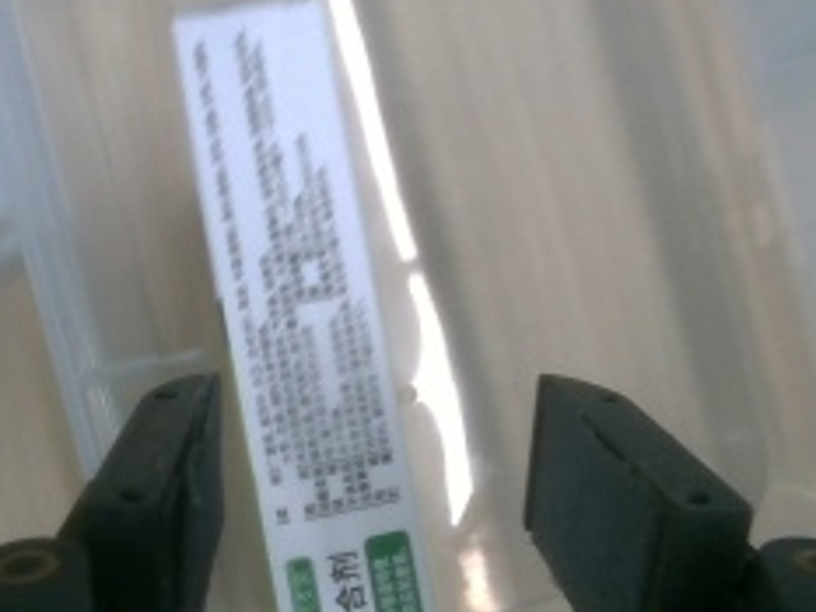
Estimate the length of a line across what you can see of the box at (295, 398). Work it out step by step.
Real size ≈ 2.6 cm
Endpoints: (244, 408), (389, 382)
Size in pixels = √((389 − 244)² + (408 − 382)²) = 147 px
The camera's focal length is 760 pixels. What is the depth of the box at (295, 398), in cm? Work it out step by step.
Distance = focal length × real size ÷ size in pixels = 760 × 2.6 ÷ 147 = 13.4 cm
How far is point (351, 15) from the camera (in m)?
0.230
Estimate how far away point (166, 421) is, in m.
0.091
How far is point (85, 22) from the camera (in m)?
0.225
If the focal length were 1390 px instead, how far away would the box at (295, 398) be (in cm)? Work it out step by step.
Distance = focal length × real size ÷ size in pixels = 1390 × 2.6 ÷ 147 = 24.6 cm
